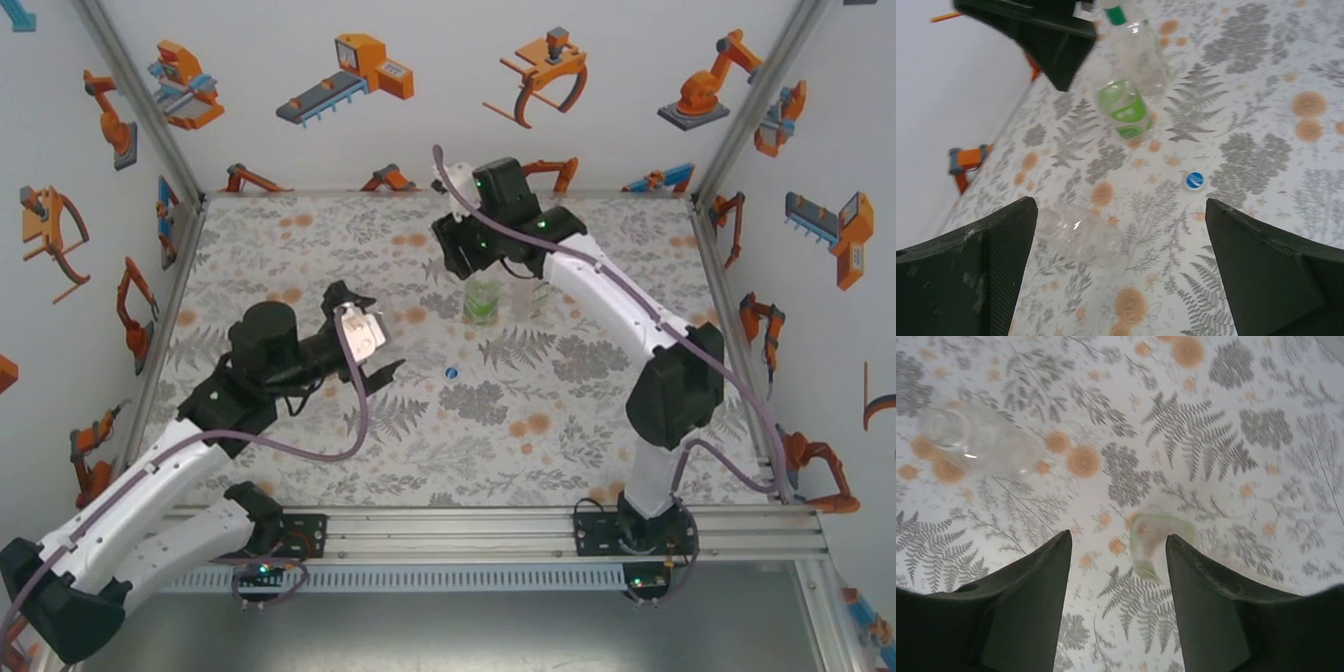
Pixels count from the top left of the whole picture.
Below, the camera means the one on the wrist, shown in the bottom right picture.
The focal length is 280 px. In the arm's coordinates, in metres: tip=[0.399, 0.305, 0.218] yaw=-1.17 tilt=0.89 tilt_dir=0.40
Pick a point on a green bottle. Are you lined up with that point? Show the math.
Green bottle: at (1158, 542)
Where the gripper would land if lowered straight down: (1120, 520)
Error right in the picture ~ 0.049 m
Error up in the picture ~ -0.027 m
Picture right, in the arm's axes = (cos(yaw), sin(yaw)) = (cos(-1.17), sin(-1.17)) = (0.390, -0.921)
Picture up, in the arm's axes = (-sin(yaw), cos(yaw)) = (0.921, 0.390)
Move = error right * picture right + error up * picture up = 0.049 * (0.390, -0.921) + (-0.027) * (0.921, 0.390) = (-0.006, -0.056) m
Goal = tip + move = (0.399, 0.305) + (-0.006, -0.056) = (0.393, 0.249) m
Length of the move = sqrt((-0.006)**2 + (-0.056)**2) = 0.056 m
Lined up (within 0.02 m)? 0.056 >= 0.02, so no
